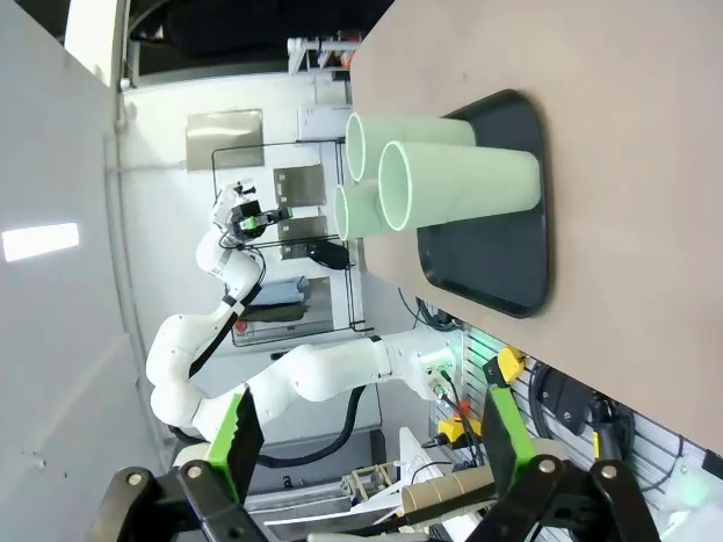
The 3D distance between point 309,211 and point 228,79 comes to 168.1 centimetres.
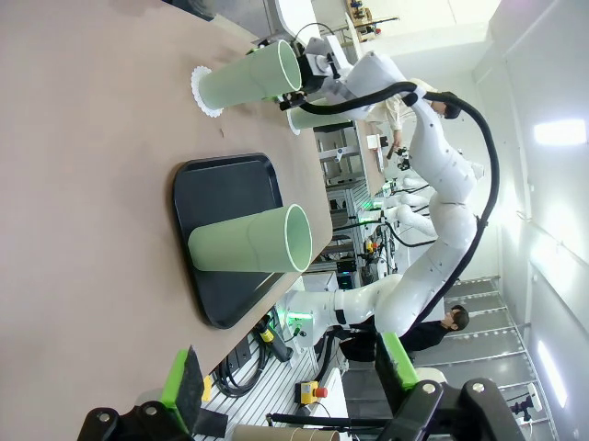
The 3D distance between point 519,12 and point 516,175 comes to 207.3 centimetres.
